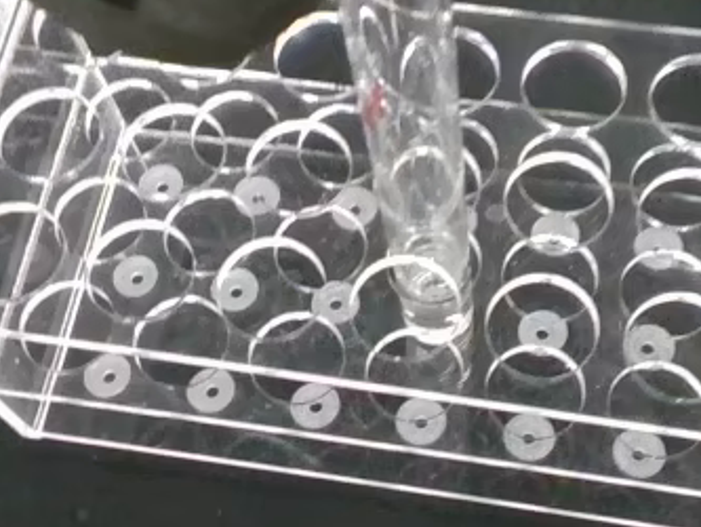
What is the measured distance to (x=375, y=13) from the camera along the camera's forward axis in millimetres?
176

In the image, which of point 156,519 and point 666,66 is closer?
point 666,66

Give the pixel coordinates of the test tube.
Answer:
[411, 142]

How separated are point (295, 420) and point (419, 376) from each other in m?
0.029

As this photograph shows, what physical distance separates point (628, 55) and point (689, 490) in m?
0.096

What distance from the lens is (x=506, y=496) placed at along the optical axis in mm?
278

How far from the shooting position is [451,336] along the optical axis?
28.9 cm

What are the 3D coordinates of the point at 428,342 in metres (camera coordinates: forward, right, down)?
(0.290, 0.018, 0.018)

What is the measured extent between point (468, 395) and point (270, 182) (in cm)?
7.0

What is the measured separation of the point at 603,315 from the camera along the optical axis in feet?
0.948

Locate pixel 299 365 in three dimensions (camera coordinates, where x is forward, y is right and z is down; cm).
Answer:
(29.2, -1.1, 2.3)

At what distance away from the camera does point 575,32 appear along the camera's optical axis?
24.4 cm

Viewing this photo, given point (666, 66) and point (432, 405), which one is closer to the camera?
point (666, 66)

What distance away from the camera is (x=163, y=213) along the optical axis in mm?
306

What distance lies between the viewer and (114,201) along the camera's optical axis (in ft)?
0.996

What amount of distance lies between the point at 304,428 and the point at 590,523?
66 mm

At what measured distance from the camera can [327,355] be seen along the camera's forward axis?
292 millimetres

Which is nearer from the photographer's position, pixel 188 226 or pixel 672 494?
pixel 672 494
